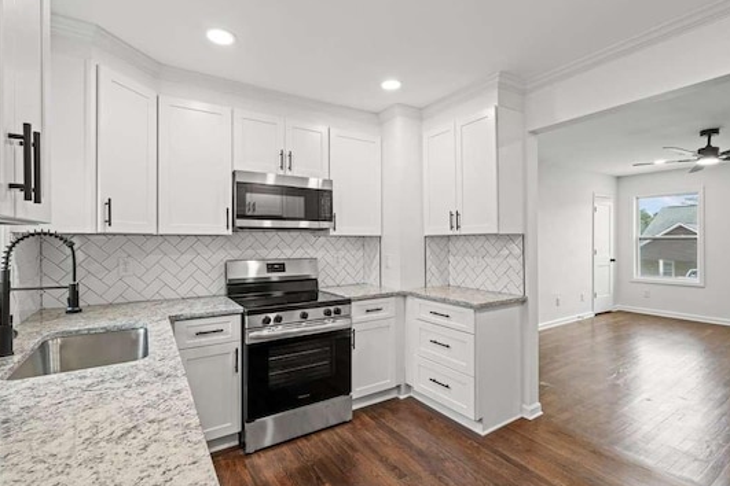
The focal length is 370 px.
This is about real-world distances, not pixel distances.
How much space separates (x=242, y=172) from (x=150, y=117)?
665 mm

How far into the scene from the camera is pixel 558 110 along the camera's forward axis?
2671mm

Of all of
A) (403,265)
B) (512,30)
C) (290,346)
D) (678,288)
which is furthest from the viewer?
(678,288)

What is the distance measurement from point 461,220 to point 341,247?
3.84 feet

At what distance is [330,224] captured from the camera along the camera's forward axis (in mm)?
3185

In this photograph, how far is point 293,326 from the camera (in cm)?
261

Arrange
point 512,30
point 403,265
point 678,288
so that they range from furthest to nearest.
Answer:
point 678,288
point 403,265
point 512,30

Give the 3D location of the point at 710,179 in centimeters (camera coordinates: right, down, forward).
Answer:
(550, -102, 578)

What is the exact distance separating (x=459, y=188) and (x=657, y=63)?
1.45 meters

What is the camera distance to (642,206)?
6.72 meters

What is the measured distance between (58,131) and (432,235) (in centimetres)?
273

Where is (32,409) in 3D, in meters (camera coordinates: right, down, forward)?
(-0.87, 0.44, 1.00)

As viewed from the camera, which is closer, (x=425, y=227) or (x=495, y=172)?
(x=495, y=172)

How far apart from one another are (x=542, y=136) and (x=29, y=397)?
15.0ft

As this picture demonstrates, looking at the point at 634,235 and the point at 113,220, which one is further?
the point at 634,235

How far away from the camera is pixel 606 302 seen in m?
6.71

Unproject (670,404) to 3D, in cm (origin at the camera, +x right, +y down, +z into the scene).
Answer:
(255, 135, 304)

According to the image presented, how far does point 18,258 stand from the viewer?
2106mm

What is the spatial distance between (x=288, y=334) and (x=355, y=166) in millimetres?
1599

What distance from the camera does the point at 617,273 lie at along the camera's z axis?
22.8 feet

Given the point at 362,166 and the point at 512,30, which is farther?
the point at 362,166

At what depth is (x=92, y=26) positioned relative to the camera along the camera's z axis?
2.14 metres

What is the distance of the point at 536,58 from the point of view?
249 centimetres
